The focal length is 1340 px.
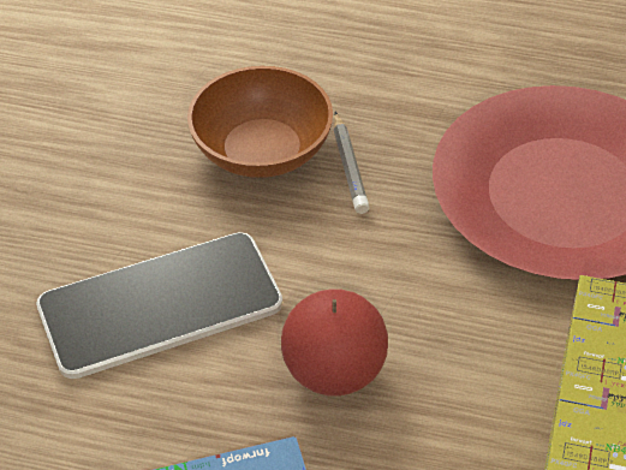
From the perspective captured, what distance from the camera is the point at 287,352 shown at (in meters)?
0.810

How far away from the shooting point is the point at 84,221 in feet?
3.073

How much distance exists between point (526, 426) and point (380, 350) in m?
0.103

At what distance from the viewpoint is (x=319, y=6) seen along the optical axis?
109.1cm

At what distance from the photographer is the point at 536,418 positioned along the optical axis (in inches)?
32.33

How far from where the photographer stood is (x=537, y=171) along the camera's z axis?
0.958 m

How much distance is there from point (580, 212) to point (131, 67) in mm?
363

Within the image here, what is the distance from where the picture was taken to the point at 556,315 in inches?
34.45

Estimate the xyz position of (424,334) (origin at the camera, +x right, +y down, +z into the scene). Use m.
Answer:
(0.072, 0.064, 0.866)

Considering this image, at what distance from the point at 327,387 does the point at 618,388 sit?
0.171 meters

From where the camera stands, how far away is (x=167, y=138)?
3.251 ft

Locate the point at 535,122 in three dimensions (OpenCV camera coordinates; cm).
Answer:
(16.3, -8.3, 98.3)

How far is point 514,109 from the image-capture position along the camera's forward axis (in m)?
0.986
